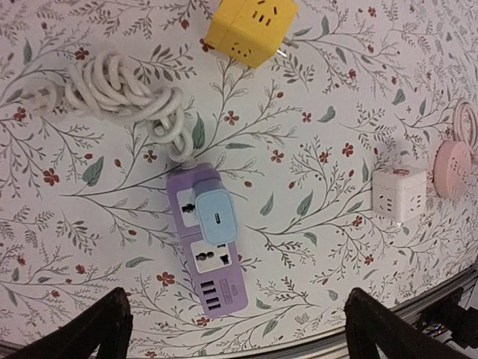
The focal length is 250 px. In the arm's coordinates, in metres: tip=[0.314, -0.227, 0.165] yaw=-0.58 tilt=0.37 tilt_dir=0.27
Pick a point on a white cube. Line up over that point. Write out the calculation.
White cube: at (399, 187)
Spot straight below the gripper: (205, 228)
Gap right in the image ≈ 0.219 m
Gap up in the image ≈ 0.014 m
Image right, in the arm's axes = (cos(yaw), sin(yaw)) = (cos(-0.58), sin(-0.58)) = (0.836, -0.548)
Image up, in the arm's axes = (-sin(yaw), cos(yaw)) = (0.548, 0.836)
Move = gap right × image right + gap up × image up = 0.219 × (0.836, -0.548) + 0.014 × (0.548, 0.836) = (0.191, -0.108) m
New position = tip + move = (0.314, -0.227) + (0.191, -0.108) = (0.505, -0.335) m
Distance to move = √(0.191² + (-0.108)²) = 0.219 m
Lined up already (within 0.02 m)? 0.219 ≥ 0.02, so no
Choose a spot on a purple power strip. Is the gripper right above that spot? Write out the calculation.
Purple power strip: at (216, 273)
Spot straight below the gripper: (205, 228)
Gap right in the image ≈ 0.014 m
Gap up in the image ≈ -0.065 m
Image right, in the arm's axes = (cos(yaw), sin(yaw)) = (cos(-0.58), sin(-0.58)) = (0.836, -0.548)
Image up, in the arm's axes = (-sin(yaw), cos(yaw)) = (0.548, 0.836)
Move = gap right × image right + gap up × image up = 0.014 × (0.836, -0.548) + (-0.065) × (0.548, 0.836) = (-0.024, -0.062) m
New position = tip + move = (0.314, -0.227) + (-0.024, -0.062) = (0.290, -0.289) m
Distance to move = √((-0.024)² + (-0.062)²) = 0.066 m
Lined up (within 0.02 m)? 0.066 ≥ 0.02, so no
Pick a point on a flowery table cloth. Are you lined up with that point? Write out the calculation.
Flowery table cloth: at (296, 131)
Spot straight below the gripper: (205, 228)
Gap right in the image ≈ 0.107 m
Gap up in the image ≈ 0.072 m
Image right, in the arm's axes = (cos(yaw), sin(yaw)) = (cos(-0.58), sin(-0.58)) = (0.836, -0.548)
Image up, in the arm's axes = (-sin(yaw), cos(yaw)) = (0.548, 0.836)
Move = gap right × image right + gap up × image up = 0.107 × (0.836, -0.548) + 0.072 × (0.548, 0.836) = (0.129, 0.002) m
New position = tip + move = (0.314, -0.227) + (0.129, 0.002) = (0.443, -0.225) m
Distance to move = √(0.129² + 0.002²) = 0.129 m
Lined up (within 0.02 m)? 0.129 ≥ 0.02, so no
